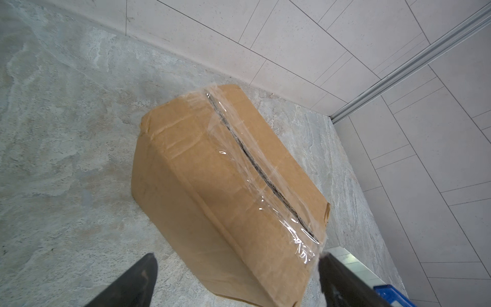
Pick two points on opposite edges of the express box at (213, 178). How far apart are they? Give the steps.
True span ≈ 17.9 cm
Edges: (158, 106), (303, 294)
Span in pixels = √((303 - 158)² + (294 - 106)²) = 237 px
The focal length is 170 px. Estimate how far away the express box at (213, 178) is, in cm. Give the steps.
Distance from the camera = focal length × true span / span in pixels = 170 × 17.9 / 237 = 12.8 cm
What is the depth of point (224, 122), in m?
0.161
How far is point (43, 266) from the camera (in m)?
0.175
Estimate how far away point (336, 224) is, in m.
0.464
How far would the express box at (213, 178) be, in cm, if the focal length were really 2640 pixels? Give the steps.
Distance from the camera = focal length × true span / span in pixels = 2640 × 17.9 / 237 = 199.4 cm
